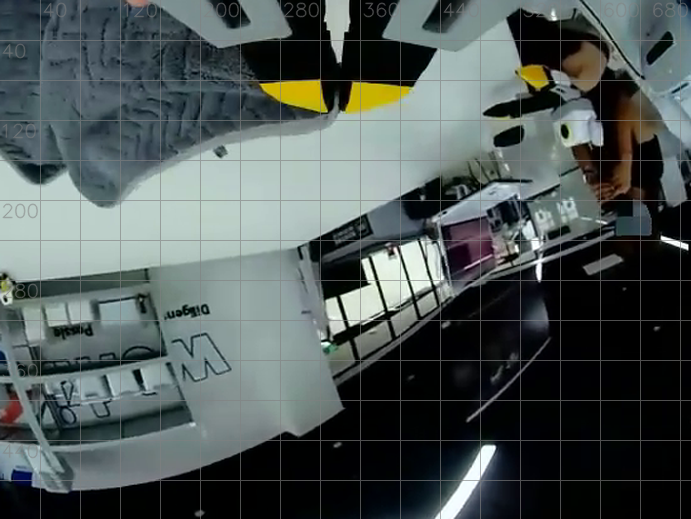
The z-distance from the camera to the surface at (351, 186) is 2.3 feet.
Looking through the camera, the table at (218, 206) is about 1.8 feet away.
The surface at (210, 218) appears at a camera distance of 2.0 feet.
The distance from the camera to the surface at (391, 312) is 16.6 feet.
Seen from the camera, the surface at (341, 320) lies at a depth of 13.9 feet.
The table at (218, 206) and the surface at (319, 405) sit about 9.7 feet from each other.
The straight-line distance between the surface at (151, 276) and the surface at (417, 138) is 8.7 feet.
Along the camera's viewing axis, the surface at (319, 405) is 9.3 feet out.
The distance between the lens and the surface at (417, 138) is 1.6 feet.
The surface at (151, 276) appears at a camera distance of 6.9 feet.
